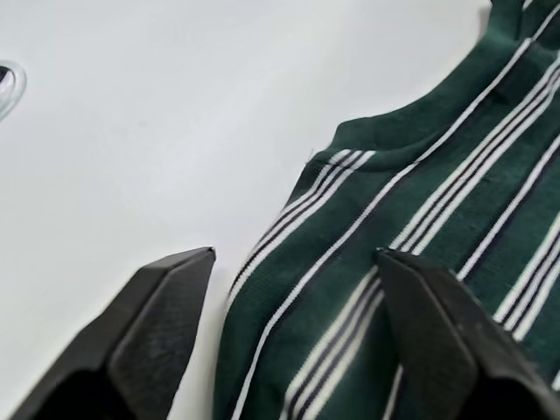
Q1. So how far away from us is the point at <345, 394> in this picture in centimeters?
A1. 8.2cm

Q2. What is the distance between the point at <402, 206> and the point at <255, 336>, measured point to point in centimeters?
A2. 7.8cm

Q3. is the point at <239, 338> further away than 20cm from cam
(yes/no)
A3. no

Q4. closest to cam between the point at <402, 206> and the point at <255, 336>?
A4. the point at <255, 336>

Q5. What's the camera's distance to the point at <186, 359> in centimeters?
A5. 7.6cm

